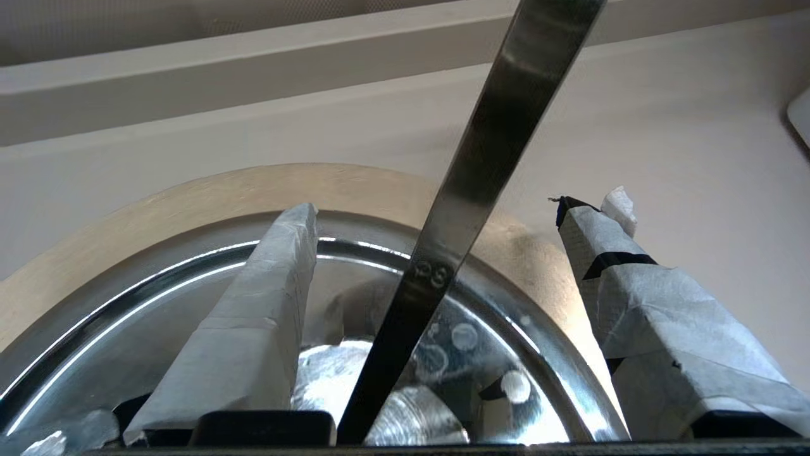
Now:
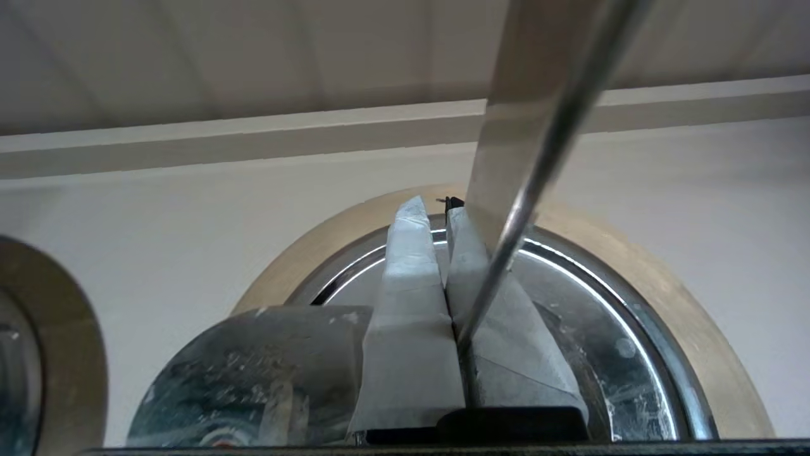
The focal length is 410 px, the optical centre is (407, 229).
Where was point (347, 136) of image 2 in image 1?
[53, 110]
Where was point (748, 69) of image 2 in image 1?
out of view
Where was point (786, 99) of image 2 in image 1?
out of view
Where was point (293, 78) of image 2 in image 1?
out of view
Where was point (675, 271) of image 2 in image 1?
hidden
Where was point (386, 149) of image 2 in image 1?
[139, 122]
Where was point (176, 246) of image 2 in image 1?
out of view
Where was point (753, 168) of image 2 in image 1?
[667, 87]
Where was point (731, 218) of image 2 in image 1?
[645, 163]
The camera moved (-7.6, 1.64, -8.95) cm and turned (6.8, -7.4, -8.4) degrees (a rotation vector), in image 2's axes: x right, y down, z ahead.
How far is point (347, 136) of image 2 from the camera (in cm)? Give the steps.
Same point in image 1: (53, 110)
Lens distortion: small
Corrected for the turn = (53, 110) rotated by (-6.8, 7.4, 8.4) degrees = (160, 129)
Parallax in x = 160 − 347 = -187 px
Pixels from centre = 160 − 407 = -247 px
Depth = (focal length × move right − pixels from centre × move ahead) / parallax = (410 × (-7.6) − (-247) × (-8.95)) / (-187) = (-3116 − 2210.65) / (-187) = -5326.65 / (-187) = 28.5 cm
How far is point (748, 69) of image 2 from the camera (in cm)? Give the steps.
Same point in image 1: out of view, so can't triangulate
Depth by eye ≈ 28.9 cm
